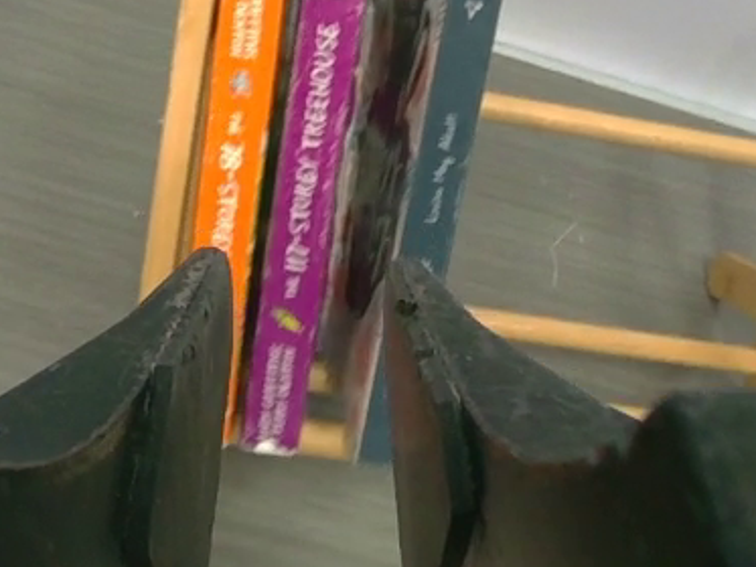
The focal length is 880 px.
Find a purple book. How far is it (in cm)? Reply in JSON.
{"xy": [303, 260], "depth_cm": 33.2}
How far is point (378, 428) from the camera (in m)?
0.365
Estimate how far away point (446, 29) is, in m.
0.318
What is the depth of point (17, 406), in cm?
8.2
